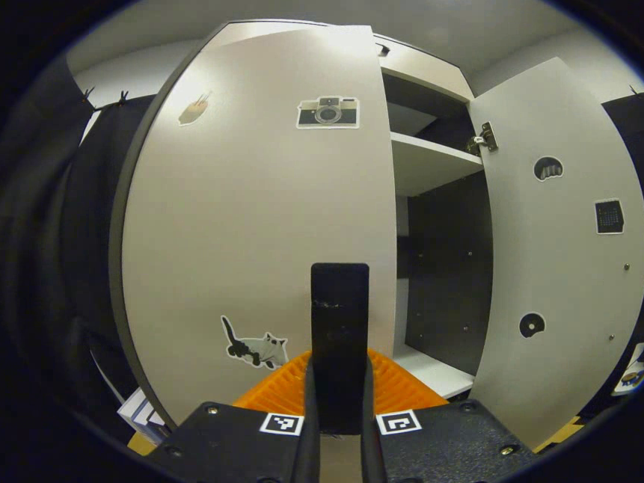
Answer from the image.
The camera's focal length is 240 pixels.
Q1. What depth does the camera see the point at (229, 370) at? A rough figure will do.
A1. I'd say 0.16 m.

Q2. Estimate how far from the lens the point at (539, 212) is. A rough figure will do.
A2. Around 0.14 m.

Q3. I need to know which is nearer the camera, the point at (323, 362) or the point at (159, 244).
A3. Should be the point at (323, 362).

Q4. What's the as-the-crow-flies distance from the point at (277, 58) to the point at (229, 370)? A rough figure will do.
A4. approx 0.34 m

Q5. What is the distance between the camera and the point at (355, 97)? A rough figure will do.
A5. Roughly 0.18 m from the viewpoint.

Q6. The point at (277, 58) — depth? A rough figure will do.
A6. Close to 0.18 m.

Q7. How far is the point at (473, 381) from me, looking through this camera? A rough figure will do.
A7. Maybe 0.19 m.

